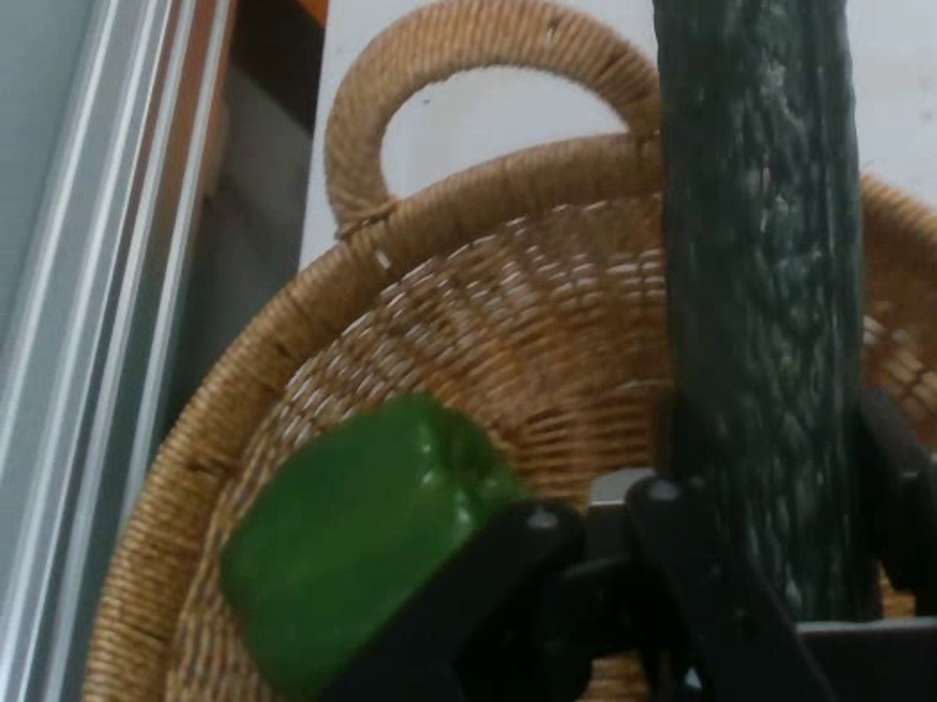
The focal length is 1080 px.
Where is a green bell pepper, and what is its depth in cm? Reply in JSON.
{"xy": [377, 504], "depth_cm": 27.9}
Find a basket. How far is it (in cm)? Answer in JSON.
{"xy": [498, 291], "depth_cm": 32.7}
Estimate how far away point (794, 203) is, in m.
0.159
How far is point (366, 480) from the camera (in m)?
0.283
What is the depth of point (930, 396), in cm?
25.9
